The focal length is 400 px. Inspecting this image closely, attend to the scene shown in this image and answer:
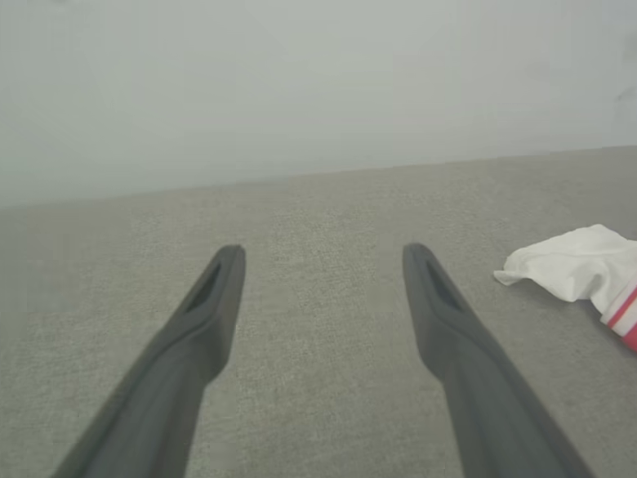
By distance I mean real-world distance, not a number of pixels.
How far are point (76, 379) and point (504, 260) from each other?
0.302 metres

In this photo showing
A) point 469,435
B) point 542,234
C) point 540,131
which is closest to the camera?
point 469,435

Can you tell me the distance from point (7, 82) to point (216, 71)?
23.0cm

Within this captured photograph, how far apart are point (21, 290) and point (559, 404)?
0.358 meters

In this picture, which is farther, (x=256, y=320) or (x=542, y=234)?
(x=542, y=234)

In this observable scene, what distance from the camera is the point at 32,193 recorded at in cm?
53.4

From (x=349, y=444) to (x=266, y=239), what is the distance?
177mm

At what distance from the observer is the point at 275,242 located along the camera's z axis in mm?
330

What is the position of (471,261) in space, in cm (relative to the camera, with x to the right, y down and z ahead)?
(11.9, 1.8, 30.8)

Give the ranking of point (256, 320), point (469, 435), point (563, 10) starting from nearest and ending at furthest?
1. point (469, 435)
2. point (256, 320)
3. point (563, 10)

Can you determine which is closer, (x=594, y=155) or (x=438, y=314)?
(x=438, y=314)

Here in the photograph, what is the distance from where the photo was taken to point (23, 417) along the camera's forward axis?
0.704 ft

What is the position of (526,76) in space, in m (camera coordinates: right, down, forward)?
(0.322, -0.254, 0.598)

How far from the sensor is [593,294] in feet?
0.855

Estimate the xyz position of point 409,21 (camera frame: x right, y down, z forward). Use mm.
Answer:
(118, -286, 510)

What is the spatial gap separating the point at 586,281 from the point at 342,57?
400mm

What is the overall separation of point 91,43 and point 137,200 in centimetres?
20.5

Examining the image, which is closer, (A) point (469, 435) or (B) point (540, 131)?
(A) point (469, 435)

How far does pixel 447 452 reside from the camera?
0.660 ft

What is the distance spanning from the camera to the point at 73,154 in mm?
516

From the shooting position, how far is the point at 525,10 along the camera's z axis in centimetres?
53.5

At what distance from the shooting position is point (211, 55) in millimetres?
483

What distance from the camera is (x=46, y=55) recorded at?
44.4 cm
